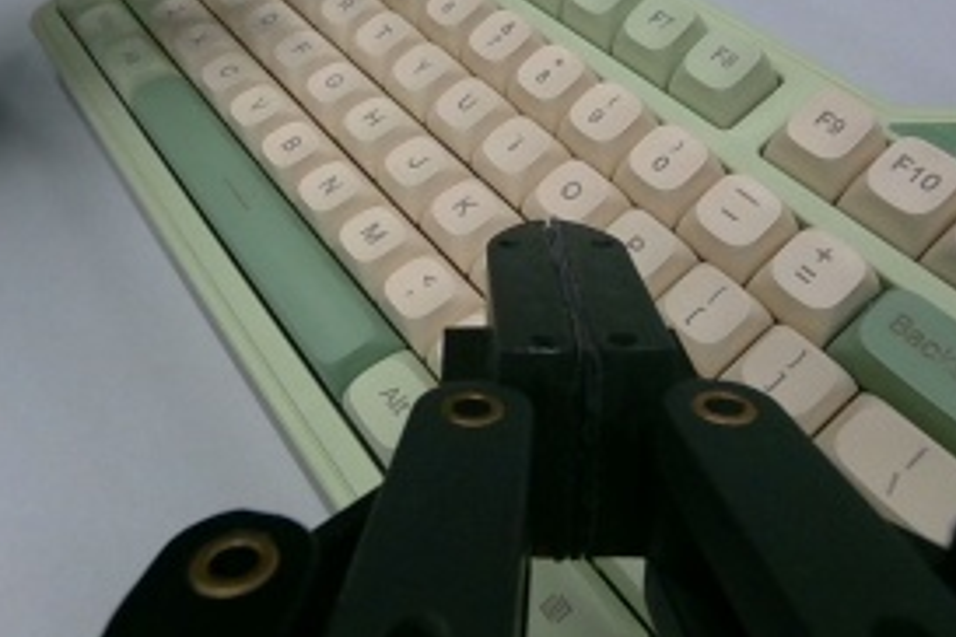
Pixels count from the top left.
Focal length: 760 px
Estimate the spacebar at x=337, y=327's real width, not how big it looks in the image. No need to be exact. It measures about 2 centimetres.
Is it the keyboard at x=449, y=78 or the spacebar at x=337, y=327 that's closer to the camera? Going with the spacebar.
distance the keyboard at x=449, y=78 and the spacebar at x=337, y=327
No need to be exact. About 7 centimetres, straight-line.
